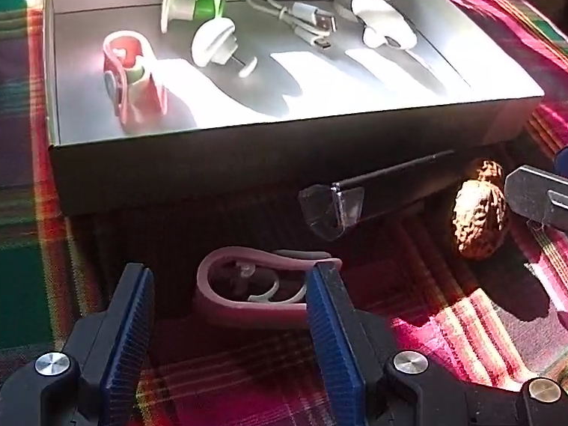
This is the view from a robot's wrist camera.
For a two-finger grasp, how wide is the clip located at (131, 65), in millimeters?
Roughly 24mm.
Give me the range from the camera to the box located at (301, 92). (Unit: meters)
Somewhere near 0.226m.
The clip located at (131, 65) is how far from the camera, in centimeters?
The clip located at (131, 65) sits about 20.1cm away.
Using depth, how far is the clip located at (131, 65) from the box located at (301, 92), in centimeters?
~8.4cm
